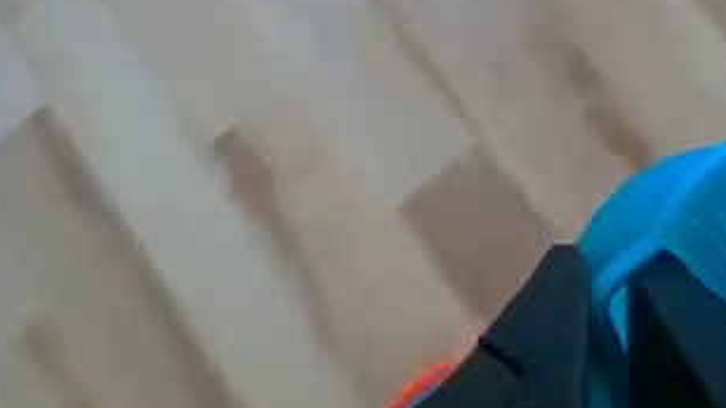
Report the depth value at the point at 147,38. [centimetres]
around 32.2cm
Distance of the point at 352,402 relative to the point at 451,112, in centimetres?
around 11.1cm
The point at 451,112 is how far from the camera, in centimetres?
around 28.1cm
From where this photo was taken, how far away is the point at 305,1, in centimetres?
around 30.2cm
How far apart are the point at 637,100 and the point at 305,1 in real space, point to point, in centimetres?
around 13.3cm
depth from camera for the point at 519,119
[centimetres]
around 27.3cm
